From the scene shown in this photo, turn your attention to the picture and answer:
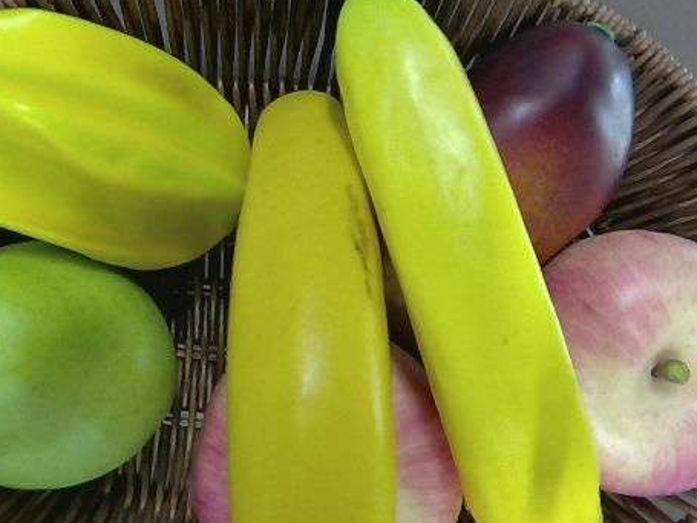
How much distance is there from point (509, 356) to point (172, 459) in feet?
0.460

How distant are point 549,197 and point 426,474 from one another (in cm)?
9.1

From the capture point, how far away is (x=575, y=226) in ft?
0.760

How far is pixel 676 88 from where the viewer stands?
10.17 inches

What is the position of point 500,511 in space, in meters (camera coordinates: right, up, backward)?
(0.039, -0.064, -0.187)

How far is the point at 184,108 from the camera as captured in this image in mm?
209

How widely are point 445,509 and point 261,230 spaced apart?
0.093 m

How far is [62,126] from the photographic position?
0.181 meters

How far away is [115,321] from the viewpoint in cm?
19.9

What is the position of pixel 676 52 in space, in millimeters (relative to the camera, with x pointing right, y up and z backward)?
(137, 88, -303)

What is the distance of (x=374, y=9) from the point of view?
19.7cm

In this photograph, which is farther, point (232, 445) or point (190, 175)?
point (190, 175)

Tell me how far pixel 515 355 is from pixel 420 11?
0.098 meters

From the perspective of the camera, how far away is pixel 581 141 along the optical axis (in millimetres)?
221

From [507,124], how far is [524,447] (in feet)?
0.314

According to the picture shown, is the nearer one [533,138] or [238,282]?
[238,282]

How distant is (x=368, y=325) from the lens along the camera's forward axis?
0.171 metres

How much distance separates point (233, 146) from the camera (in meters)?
0.218

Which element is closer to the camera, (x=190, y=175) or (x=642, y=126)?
(x=190, y=175)

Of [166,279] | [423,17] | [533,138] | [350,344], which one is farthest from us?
[166,279]

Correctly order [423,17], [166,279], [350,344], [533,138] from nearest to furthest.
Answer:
[350,344] → [423,17] → [533,138] → [166,279]

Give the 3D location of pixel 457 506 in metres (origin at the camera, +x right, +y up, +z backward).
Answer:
(0.031, -0.069, -0.205)
